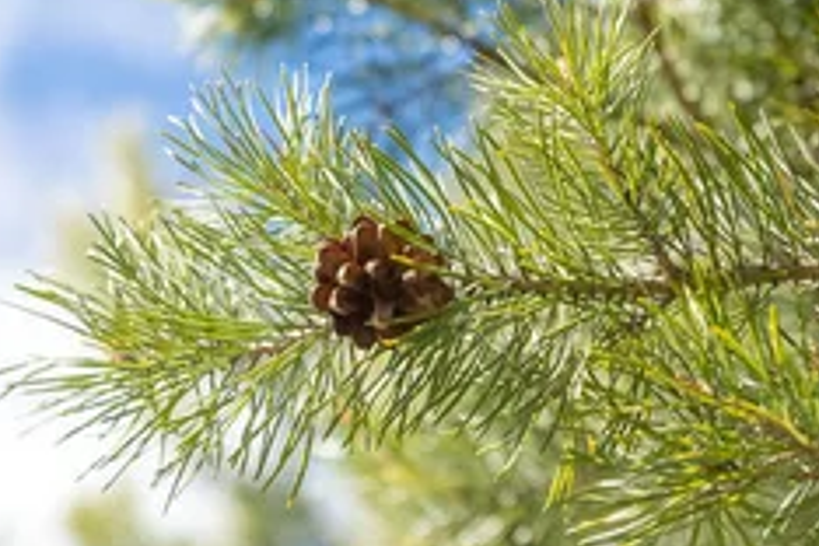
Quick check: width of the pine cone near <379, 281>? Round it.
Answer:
Close to 4 centimetres.
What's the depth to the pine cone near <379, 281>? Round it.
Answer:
68 centimetres.
